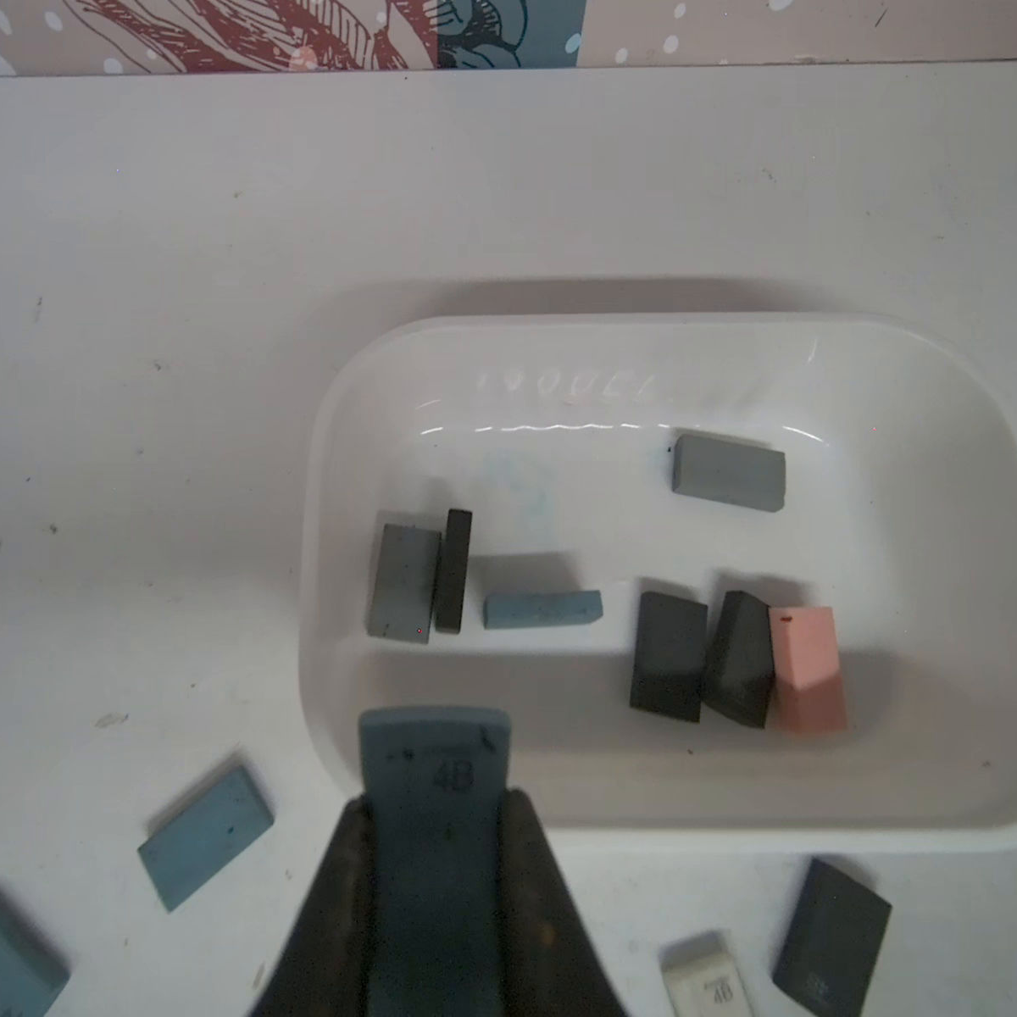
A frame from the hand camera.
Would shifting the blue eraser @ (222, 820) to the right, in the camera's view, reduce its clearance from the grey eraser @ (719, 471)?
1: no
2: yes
2
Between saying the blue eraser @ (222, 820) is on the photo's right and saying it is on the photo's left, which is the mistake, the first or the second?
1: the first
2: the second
1
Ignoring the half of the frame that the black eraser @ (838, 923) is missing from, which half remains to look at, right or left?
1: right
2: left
1
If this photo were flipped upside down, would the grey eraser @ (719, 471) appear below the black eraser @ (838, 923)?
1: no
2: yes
2
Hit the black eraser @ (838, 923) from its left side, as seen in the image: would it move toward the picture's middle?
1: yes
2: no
2
